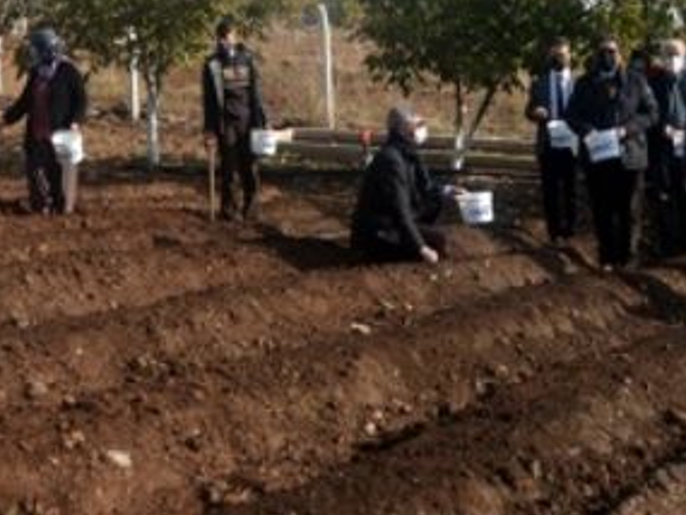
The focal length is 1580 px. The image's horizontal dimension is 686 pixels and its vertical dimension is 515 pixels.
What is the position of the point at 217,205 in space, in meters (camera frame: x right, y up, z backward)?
(-1.04, 0.43, -13.10)

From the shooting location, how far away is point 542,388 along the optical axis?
24.6ft

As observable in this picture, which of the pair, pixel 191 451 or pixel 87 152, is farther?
pixel 87 152

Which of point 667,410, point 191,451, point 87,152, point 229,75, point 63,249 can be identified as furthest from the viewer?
point 87,152

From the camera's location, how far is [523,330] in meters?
8.59

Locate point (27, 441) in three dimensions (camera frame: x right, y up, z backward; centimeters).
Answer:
(-117, -68, -586)

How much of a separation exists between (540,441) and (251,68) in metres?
6.41

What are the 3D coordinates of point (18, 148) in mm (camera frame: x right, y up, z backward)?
(-4233, 1416, -20266)

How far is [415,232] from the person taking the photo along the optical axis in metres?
10.1

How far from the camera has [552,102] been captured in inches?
460

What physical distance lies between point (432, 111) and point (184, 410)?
2155cm

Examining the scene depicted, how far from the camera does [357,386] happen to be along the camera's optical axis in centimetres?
727

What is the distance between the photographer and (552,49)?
38.9 feet

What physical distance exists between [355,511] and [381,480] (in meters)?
0.41

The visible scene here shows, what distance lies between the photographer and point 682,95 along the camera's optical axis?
460 inches

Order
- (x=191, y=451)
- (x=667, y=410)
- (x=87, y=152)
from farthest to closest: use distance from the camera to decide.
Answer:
(x=87, y=152), (x=667, y=410), (x=191, y=451)

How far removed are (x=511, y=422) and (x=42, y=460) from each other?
2065 mm

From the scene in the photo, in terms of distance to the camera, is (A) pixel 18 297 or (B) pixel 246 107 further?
(B) pixel 246 107

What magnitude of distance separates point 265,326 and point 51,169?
13.2 ft

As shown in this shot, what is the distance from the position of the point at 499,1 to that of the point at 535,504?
30.0 feet

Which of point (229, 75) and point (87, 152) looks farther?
point (87, 152)

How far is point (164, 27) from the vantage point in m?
16.5

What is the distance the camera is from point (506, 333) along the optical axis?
8.48m
